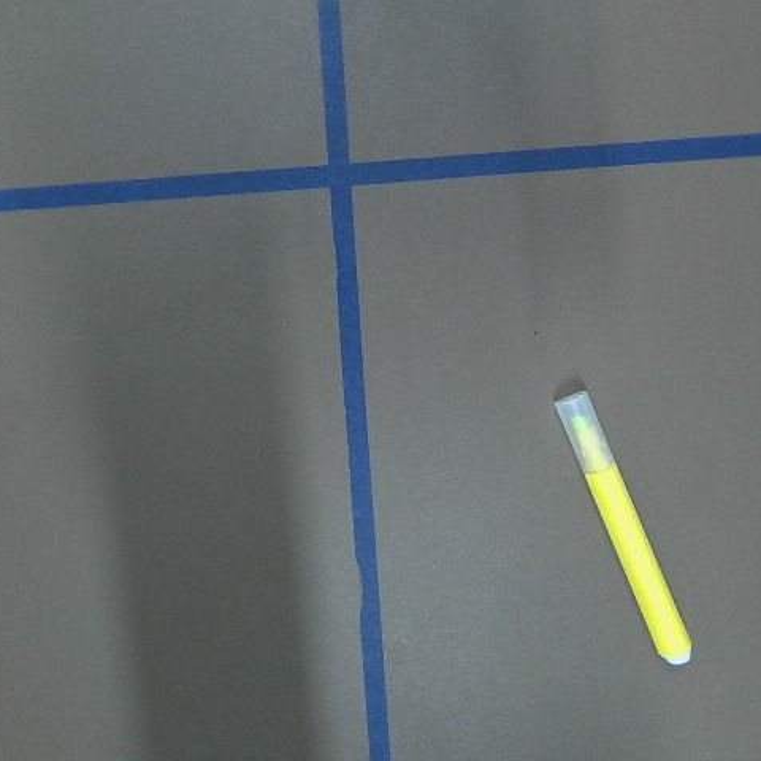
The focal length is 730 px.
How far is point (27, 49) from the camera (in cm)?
33.9
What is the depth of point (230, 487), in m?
0.352
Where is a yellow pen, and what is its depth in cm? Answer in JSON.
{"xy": [642, 571], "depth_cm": 34.3}
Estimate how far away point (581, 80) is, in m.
0.336
